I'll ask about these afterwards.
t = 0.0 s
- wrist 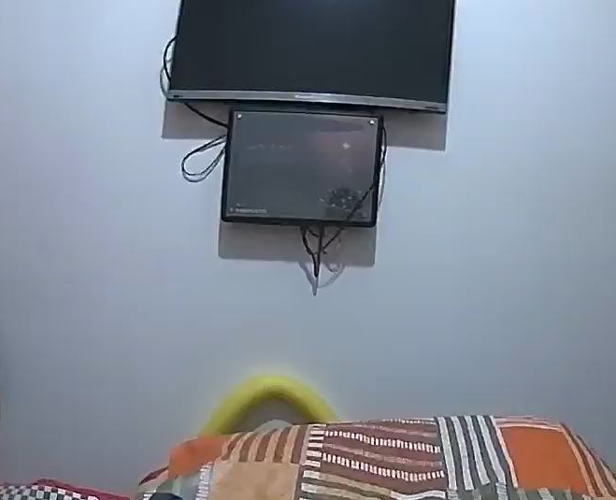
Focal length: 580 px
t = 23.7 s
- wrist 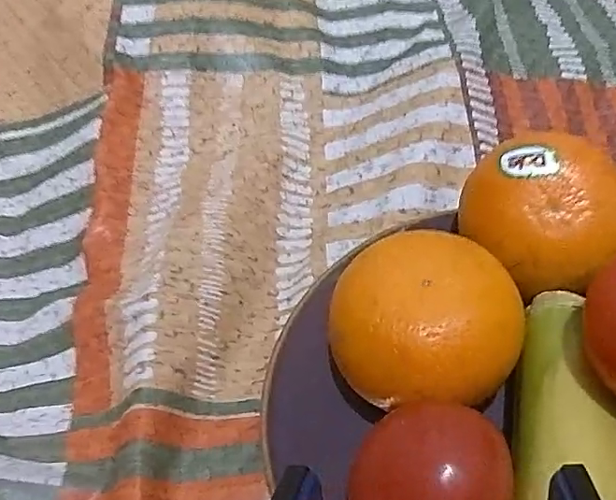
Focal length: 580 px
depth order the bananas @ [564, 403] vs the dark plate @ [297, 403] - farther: The dark plate.
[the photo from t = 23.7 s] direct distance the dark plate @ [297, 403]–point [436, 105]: 0.6 feet.
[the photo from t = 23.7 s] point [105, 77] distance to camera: 1.0 feet.
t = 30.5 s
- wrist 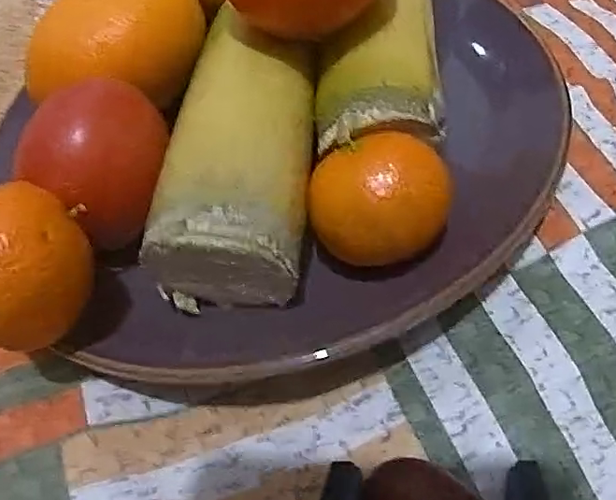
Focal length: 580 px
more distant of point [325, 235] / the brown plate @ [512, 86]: The brown plate @ [512, 86].
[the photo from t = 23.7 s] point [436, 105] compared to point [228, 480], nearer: Point [228, 480].
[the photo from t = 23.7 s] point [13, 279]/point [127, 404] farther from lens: Point [13, 279].
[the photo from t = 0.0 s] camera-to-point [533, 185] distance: 4.9 feet.
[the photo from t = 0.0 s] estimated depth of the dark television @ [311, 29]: 4.7 feet.
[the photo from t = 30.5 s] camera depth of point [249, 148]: 0.4 feet.
